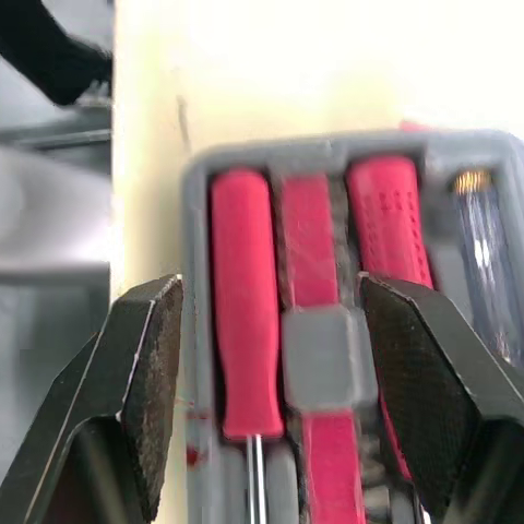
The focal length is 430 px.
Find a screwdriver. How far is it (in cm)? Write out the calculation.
Location: (247, 321)
Edge pixels: (219, 347), (277, 345)
Span in the image = √((277 − 219)² + (347 − 345)²) = 58 px
Actual span ≈ 1.9 cm
Depth = focal length × actual span ÷ span in the image = 430 × 1.9 ÷ 58 = 14.1 cm
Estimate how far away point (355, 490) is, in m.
0.124
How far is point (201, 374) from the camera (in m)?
0.136
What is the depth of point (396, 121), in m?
0.164
